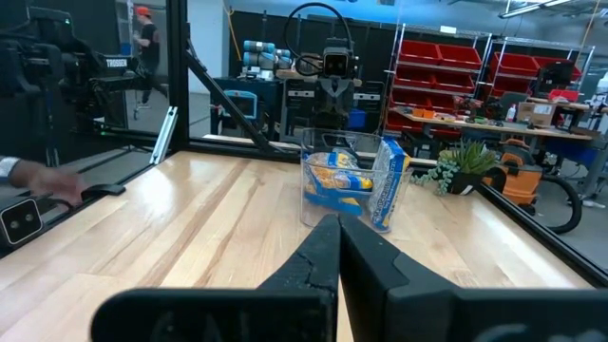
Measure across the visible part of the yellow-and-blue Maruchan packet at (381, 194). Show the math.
Physical size: about 13.0 cm
Edge pixels: (373, 223), (397, 143)
Size in pixels = sqrt((397 - 373)^2 + (223 - 143)^2) = 84 px
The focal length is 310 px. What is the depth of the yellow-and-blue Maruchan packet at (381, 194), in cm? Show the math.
Distance from the camera = focal length * physical size / size in pixels = 310 * 13.0 / 84 = 48.0 cm
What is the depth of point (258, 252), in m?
0.399
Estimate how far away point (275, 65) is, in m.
2.762
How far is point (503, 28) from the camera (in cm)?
407.0
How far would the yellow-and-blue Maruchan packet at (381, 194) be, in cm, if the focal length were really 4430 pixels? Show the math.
Distance from the camera = focal length * physical size / size in pixels = 4430 * 13.0 / 84 = 685.6 cm
